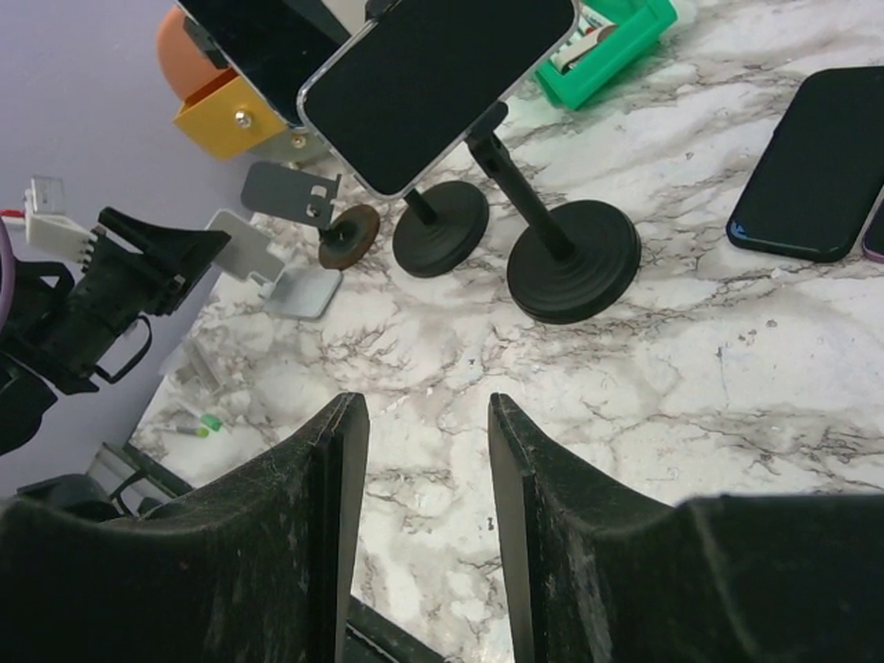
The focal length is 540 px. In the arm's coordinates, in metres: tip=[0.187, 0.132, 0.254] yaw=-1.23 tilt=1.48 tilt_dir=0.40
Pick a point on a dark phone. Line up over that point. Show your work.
Dark phone: at (815, 185)
Where the gripper would land: (663, 559)
Error right in the picture ≈ 0.153 m
Error up in the picture ≈ 0.211 m
Picture right, in the arm's axes = (cos(yaw), sin(yaw)) = (cos(-1.23), sin(-1.23)) = (0.334, -0.942)
Picture up, in the arm's axes = (-sin(yaw), cos(yaw)) = (0.942, 0.334)
Move = error right · picture right + error up · picture up = 0.153 · (0.334, -0.942) + 0.211 · (0.942, 0.334) = (0.250, -0.074) m
Target = tip + move = (0.187, 0.132) + (0.250, -0.074) = (0.437, 0.058) m
Distance to move = √(0.250² + (-0.074)²) = 0.261 m
Lined up already (within 0.02 m)? 0.261 ≥ 0.02, so no
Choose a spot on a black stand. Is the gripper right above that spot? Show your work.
Black stand: at (575, 258)
Where the gripper would land: (663, 559)
Error right in the picture ≈ -0.012 m
Error up in the picture ≈ 0.224 m
Picture right, in the arm's axes = (cos(yaw), sin(yaw)) = (cos(-1.23), sin(-1.23)) = (0.334, -0.942)
Picture up, in the arm's axes = (-sin(yaw), cos(yaw)) = (0.942, 0.334)
Move = error right · picture right + error up · picture up = -0.012 · (0.334, -0.942) + 0.224 · (0.942, 0.334) = (0.207, 0.086) m
Target = tip + move = (0.187, 0.132) + (0.207, 0.086) = (0.394, 0.218) m
Distance to move = √(0.207² + 0.086²) = 0.224 m
Lined up (within 0.02 m)? 0.224 ≥ 0.02, so no
